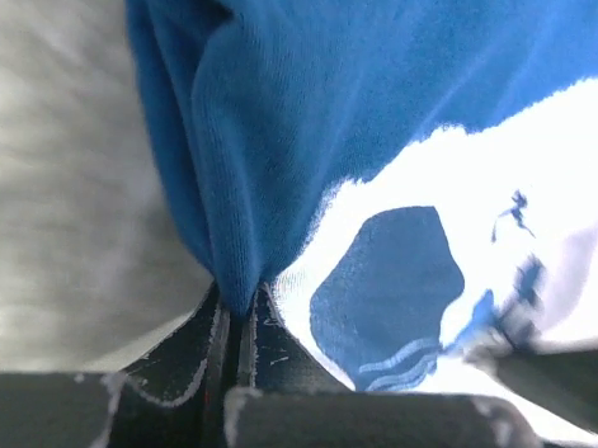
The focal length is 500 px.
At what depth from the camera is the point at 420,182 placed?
0.559 ft

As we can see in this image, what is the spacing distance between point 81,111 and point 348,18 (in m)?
0.069

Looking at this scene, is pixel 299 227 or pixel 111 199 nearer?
pixel 111 199

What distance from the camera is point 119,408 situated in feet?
0.118

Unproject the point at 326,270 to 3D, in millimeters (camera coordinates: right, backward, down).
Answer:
(9, -159, 15)

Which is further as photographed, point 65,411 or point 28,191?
point 28,191

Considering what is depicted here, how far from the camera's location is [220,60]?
11.1cm

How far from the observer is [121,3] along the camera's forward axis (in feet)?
0.337

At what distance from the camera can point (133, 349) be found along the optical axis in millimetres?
143

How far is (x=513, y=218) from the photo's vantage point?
209 millimetres

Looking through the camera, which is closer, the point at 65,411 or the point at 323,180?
the point at 65,411

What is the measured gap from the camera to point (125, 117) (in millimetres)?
113

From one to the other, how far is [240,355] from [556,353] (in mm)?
190

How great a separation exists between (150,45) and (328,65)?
0.143ft

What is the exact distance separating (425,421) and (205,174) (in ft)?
0.315

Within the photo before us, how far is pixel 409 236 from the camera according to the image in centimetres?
17.5

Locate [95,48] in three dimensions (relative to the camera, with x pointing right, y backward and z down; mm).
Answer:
(-43, -103, -37)

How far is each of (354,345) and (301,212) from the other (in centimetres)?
6.0

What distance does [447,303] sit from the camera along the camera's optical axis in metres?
0.196

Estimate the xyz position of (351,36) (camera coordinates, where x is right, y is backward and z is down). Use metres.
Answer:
(0.013, -0.128, -0.048)

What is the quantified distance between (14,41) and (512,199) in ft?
0.594

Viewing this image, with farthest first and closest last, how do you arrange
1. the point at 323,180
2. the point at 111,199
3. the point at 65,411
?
the point at 323,180, the point at 111,199, the point at 65,411

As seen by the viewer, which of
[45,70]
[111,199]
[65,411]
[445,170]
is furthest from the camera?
[445,170]
